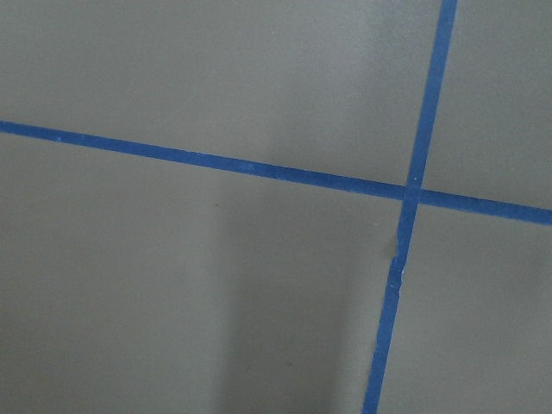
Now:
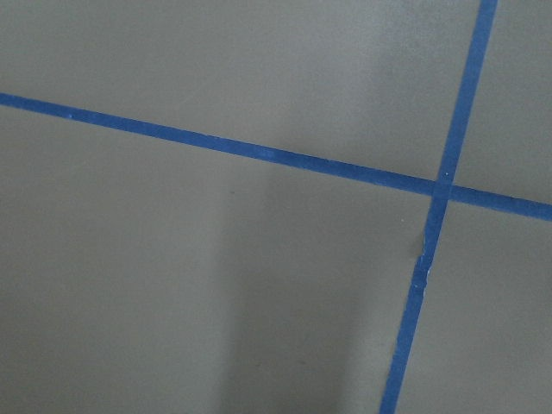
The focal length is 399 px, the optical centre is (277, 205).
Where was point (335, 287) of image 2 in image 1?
[316, 290]
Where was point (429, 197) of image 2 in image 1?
[400, 202]
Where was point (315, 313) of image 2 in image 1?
[299, 316]
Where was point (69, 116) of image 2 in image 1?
[58, 139]
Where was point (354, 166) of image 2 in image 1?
[328, 176]
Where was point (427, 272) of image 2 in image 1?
[401, 272]
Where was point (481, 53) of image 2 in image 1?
[442, 64]
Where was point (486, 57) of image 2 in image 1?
[447, 68]
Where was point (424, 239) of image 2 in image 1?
[398, 241]
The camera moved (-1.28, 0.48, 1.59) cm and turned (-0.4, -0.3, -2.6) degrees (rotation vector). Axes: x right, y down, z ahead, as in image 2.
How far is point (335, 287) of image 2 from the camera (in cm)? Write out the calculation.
In image 1: (316, 290)
Lens distortion: small
Corrected for the turn = (316, 290) rotated by (0.4, 0.3, 2.6) degrees = (314, 289)
Shift in x = 314 - 335 = -21 px
Pixels from centre = 314 - 277 = 37 px
Depth = (focal length * move right - pixels from centre * move ahead) / shift = (399 * (-1.28) - 37 * 1.59) / (-21) = (-510.72 - 58.83) / (-21) = -569.55 / (-21) = 27.1 cm
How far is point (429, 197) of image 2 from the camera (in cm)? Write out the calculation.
In image 1: (400, 202)
Lens distortion: small
Corrected for the turn = (400, 202) rotated by (0.4, 0.3, 2.6) degrees = (402, 205)
Shift in x = 402 - 429 = -27 px
Pixels from centre = 402 - 277 = 125 px
Depth = (focal length * move right - pixels from centre * move ahead) / shift = (399 * (-1.28) - 125 * 1.59) / (-27) = (-510.72 - 198.75) / (-27) = -709.47 / (-27) = 26.3 cm
